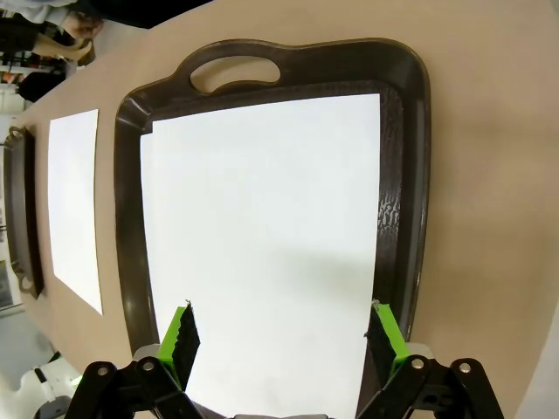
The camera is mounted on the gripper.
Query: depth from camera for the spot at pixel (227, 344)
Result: I'd estimate 27.4 cm.
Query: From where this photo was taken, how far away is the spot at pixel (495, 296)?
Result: Roughly 16.1 cm.
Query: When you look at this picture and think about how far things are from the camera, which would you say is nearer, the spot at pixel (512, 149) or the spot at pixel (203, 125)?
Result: The spot at pixel (512, 149).
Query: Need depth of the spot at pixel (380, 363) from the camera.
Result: 10.8 cm or so.
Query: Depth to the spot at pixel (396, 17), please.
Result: 17.0 cm, roughly.
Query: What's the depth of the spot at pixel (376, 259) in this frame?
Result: Depth: 19.7 cm.
